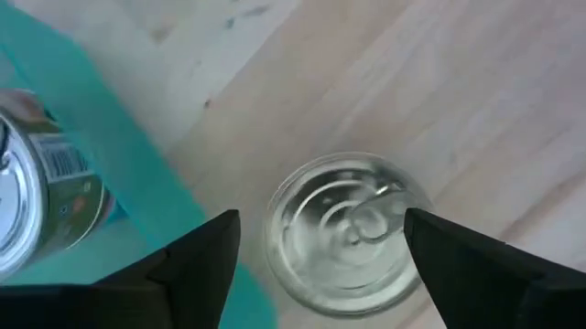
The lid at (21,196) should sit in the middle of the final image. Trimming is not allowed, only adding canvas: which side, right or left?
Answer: left
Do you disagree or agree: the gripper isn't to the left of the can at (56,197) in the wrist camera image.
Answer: agree
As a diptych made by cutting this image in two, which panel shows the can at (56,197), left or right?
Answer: left
